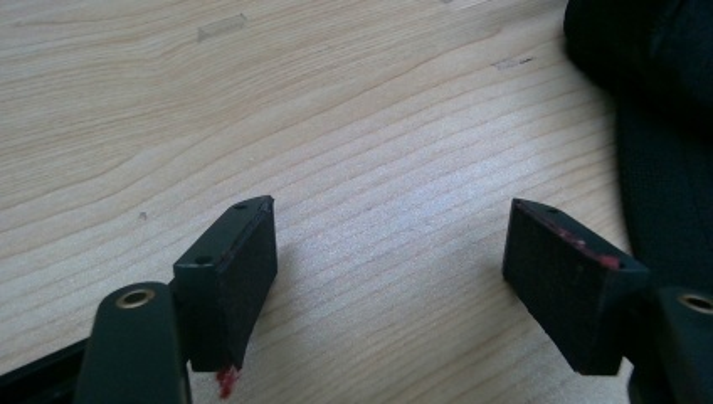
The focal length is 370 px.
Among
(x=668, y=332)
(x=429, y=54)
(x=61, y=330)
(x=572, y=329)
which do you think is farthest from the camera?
(x=429, y=54)

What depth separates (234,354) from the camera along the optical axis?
0.08m

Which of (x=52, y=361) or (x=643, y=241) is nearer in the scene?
(x=52, y=361)

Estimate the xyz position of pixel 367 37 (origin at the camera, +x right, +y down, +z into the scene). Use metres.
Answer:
(0.006, -0.096, 0.214)

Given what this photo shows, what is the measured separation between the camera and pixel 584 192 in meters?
0.17

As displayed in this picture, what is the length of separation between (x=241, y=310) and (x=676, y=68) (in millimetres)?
196

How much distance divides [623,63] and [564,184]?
6.7 cm

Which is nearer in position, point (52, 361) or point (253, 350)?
point (52, 361)

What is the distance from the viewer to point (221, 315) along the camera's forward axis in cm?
7.7

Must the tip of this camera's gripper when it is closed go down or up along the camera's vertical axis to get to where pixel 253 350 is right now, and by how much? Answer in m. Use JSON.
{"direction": "down", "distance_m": 0.048}

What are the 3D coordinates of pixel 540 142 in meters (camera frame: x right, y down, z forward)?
(0.093, -0.031, 0.185)

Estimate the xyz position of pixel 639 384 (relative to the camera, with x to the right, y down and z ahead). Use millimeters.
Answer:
(59, 38, 76)

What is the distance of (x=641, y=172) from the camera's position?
0.17m

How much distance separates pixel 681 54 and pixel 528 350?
0.14 m

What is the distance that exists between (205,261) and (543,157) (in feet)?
0.55

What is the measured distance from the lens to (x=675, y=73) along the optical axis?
0.511 ft

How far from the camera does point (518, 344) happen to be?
0.14m

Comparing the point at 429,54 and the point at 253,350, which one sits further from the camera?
the point at 429,54

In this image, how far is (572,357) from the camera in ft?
0.30

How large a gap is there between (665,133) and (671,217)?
4.5cm

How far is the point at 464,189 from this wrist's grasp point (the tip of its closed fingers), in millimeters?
75

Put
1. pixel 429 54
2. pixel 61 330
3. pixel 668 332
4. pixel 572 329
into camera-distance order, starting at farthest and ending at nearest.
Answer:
pixel 429 54, pixel 61 330, pixel 572 329, pixel 668 332

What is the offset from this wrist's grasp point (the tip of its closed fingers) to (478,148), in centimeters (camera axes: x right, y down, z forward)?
(5.1, -3.4, 6.9)

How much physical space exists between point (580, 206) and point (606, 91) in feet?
0.25

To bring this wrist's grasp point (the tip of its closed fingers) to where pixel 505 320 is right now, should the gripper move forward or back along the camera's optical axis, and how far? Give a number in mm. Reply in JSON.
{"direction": "forward", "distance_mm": 34}

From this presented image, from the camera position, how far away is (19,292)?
0.14m

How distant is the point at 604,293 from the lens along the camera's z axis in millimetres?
80
